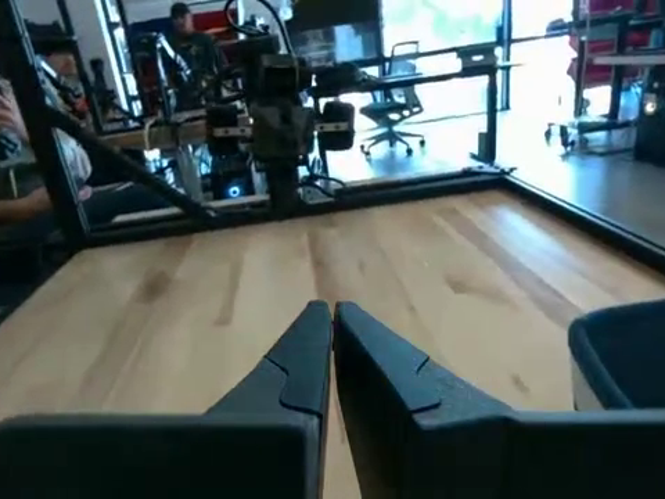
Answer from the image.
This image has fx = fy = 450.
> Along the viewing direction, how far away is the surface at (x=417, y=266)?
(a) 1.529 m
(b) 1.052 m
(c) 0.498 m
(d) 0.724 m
c
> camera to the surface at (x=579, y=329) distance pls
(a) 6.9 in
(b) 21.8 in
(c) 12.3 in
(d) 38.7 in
a
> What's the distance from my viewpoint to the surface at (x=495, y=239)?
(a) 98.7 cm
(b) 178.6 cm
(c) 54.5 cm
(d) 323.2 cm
c
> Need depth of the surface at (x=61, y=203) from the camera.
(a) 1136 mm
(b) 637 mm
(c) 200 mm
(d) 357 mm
b
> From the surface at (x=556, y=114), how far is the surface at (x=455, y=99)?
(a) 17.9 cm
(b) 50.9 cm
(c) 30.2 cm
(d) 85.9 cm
d
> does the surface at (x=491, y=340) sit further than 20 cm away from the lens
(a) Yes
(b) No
a
